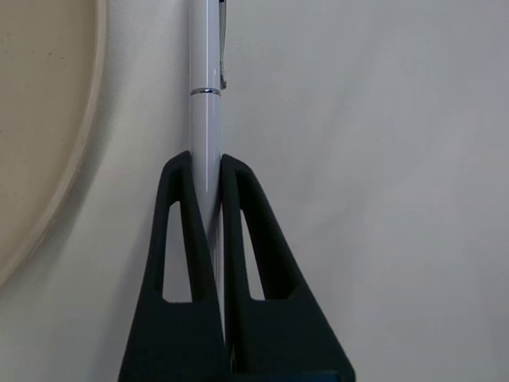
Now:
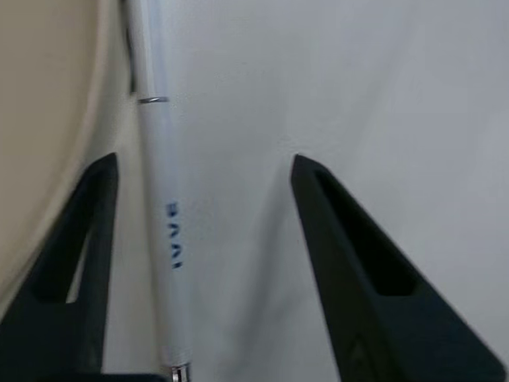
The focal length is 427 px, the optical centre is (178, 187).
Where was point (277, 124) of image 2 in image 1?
[227, 114]
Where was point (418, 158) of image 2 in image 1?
[358, 147]
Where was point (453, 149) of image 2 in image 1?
[391, 139]
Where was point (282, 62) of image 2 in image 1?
[232, 57]
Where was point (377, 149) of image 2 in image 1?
[320, 138]
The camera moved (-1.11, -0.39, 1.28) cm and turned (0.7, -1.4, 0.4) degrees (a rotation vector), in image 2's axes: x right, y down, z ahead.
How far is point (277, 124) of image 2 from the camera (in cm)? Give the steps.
Same point in image 1: (227, 114)
Lens distortion: small
Corrected for the turn = (227, 114) rotated by (-0.7, 1.4, -0.4) degrees = (237, 119)
Parallax in x = 237 − 277 = -40 px
Pixels from centre = 237 − 178 = 59 px
Depth = (focal length × move right − pixels from centre × move ahead) / parallax = (427 × (-1.11) − 59 × 1.28) / (-40) = (-473.97 − 75.52) / (-40) = -549.49 / (-40) = 13.7 cm
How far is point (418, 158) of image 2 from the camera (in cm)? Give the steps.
Same point in image 1: (358, 147)
Lens distortion: small
Corrected for the turn = (358, 147) rotated by (-0.7, 1.4, -0.4) degrees = (370, 151)
Parallax in x = 370 − 418 = -48 px
Pixels from centre = 370 − 178 = 192 px
Depth = (focal length × move right − pixels from centre × move ahead) / parallax = (427 × (-1.11) − 192 × 1.28) / (-48) = (-473.97 − 245.76) / (-48) = -719.73 / (-48) = 15.0 cm
